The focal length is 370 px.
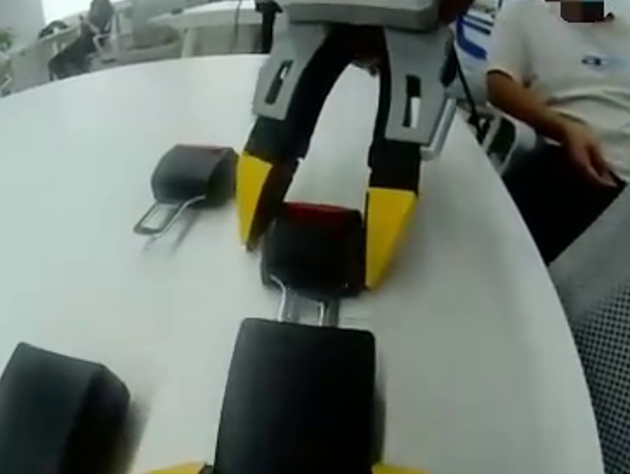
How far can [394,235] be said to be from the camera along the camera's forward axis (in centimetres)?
17.1

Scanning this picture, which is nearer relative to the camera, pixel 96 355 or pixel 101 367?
pixel 101 367

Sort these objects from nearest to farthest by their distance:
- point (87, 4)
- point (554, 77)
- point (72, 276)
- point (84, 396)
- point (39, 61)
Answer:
point (84, 396), point (72, 276), point (554, 77), point (39, 61), point (87, 4)

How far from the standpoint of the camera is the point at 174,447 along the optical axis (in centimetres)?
11.2

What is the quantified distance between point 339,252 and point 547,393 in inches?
4.81

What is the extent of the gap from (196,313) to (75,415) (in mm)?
78

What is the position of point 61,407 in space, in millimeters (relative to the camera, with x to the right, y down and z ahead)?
(-84, 54, 91)

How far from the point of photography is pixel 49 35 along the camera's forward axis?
9.322 ft

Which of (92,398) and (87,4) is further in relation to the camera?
(87,4)

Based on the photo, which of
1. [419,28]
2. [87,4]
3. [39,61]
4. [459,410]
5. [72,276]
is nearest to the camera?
[459,410]

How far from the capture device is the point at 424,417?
12.9cm

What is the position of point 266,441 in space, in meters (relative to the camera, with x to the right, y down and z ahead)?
(-0.013, 0.059, 0.095)

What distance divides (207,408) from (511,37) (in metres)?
0.897

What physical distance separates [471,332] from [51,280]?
23.0 cm

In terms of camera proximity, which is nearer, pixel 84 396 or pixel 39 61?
pixel 84 396

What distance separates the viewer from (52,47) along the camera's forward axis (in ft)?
9.461

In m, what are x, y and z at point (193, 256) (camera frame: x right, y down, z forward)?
(-0.066, 0.009, 0.192)

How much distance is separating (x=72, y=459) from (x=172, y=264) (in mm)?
118

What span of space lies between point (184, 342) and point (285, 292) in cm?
5.2

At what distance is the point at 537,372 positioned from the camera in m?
0.147

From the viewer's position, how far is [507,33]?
2.178 feet

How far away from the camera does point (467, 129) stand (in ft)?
1.243

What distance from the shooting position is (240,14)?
1556mm
